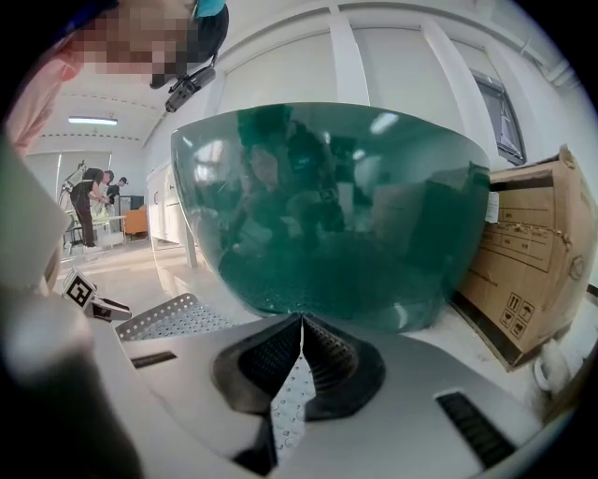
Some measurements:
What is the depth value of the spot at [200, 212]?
Depth: 34.3 centimetres.
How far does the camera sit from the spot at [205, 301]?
47.0 centimetres or so.
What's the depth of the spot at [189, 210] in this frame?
Maybe 36.3 centimetres.
